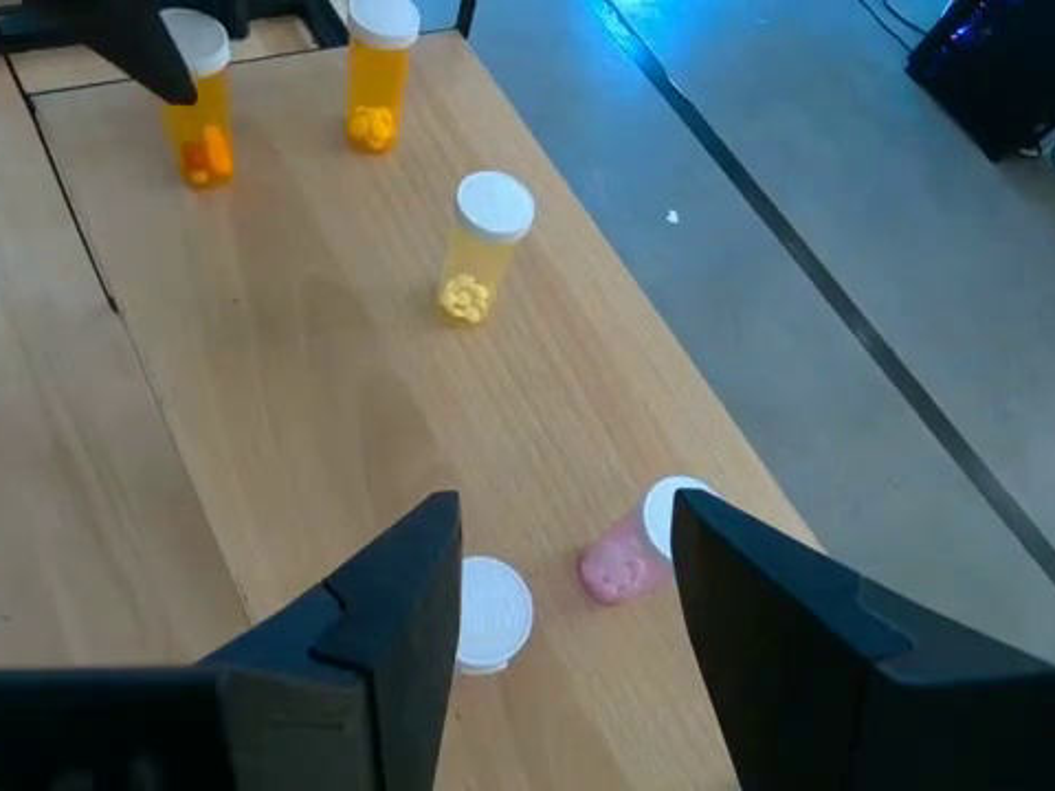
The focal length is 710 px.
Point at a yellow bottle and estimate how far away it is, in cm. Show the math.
Position in the image: (480, 247)
Endpoints: (448, 240), (513, 253)
Span in pixels = sqrt((513 - 448)^2 + (253 - 240)^2) = 66 px
Physical span: about 2.3 cm
Depth = focal length * physical span / span in pixels = 710 * 2.3 / 66 = 24.7 cm
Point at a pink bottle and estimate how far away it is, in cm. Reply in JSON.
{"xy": [618, 570], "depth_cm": 23.7}
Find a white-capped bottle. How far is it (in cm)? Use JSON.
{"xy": [491, 609], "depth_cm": 17.2}
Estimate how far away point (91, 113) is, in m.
0.286
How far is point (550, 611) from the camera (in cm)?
23.9
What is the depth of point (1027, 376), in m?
1.807
